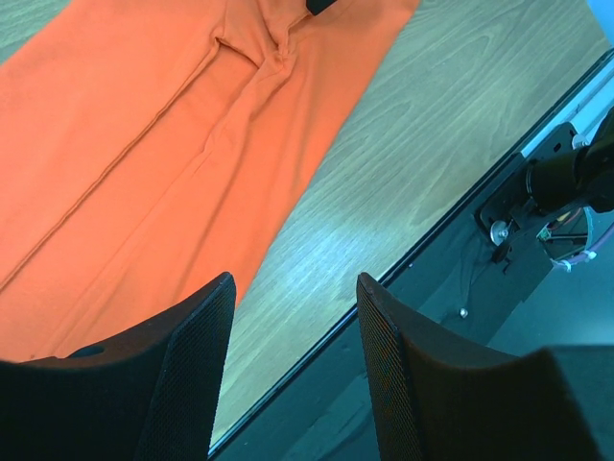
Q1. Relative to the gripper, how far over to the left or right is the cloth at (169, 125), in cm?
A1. left: 10.6

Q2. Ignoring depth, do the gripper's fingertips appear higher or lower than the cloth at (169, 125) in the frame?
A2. lower

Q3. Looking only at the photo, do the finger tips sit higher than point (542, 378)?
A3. yes

